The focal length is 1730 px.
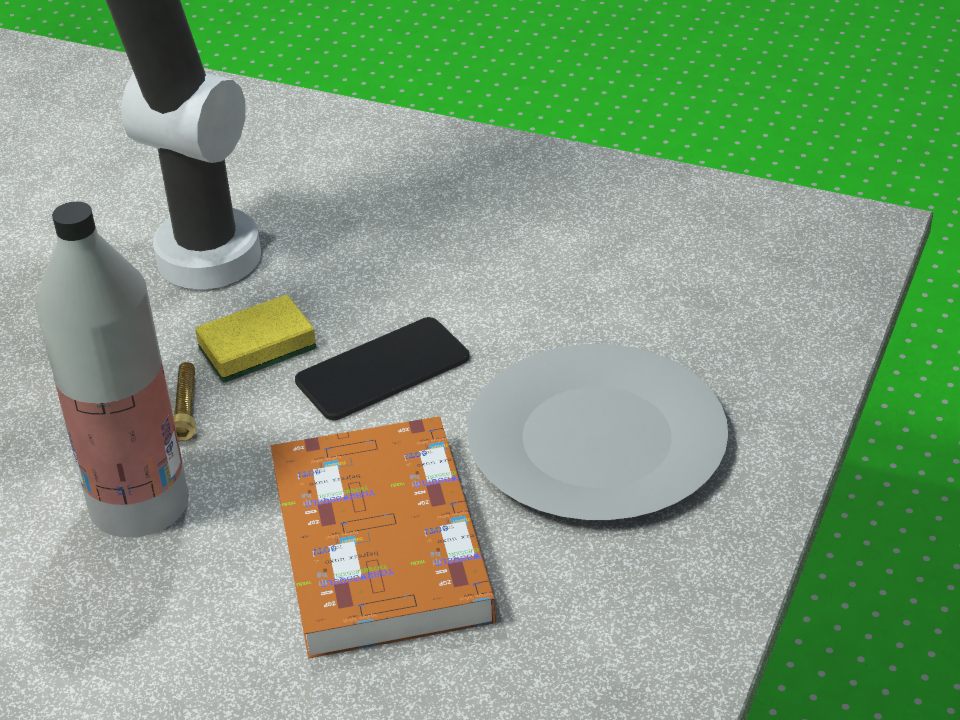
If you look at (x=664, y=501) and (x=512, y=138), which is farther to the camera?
(x=512, y=138)

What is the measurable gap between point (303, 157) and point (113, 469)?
1.963 feet

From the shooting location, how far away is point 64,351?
1359 mm

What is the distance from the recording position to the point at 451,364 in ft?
5.37

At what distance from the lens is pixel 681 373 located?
160.5 cm

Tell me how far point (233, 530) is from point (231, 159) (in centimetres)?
58.2

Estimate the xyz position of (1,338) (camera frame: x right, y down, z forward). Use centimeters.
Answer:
(-47.2, -2.1, 170.4)

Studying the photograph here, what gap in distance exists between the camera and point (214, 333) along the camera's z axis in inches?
65.17

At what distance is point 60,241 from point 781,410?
26.17 inches

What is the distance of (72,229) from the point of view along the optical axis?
1313 millimetres

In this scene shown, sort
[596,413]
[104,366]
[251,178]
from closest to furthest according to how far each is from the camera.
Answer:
[104,366] < [596,413] < [251,178]

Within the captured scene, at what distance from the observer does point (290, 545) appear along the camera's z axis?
1.43 meters

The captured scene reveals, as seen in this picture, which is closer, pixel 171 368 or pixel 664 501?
pixel 664 501

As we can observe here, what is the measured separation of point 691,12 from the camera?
11.525ft

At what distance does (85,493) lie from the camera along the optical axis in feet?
4.86

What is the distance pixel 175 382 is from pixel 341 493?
256 mm

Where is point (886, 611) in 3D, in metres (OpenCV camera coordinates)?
(0.536, 0.332, 2.278)

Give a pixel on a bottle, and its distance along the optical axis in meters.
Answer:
(110,380), 1.375 meters

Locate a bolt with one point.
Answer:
[185,402]
